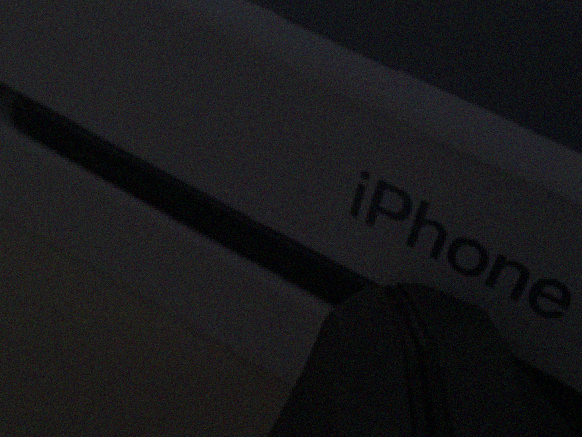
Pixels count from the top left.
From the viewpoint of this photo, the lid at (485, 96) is 0.093 m away.
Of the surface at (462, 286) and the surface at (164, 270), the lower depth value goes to the surface at (462, 286).
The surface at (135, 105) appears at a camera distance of 0.109 m.
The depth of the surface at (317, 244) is 0.103 m.
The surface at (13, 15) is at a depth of 0.114 m.
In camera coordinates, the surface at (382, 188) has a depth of 0.094 m.
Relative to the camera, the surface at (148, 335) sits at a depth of 0.125 m.
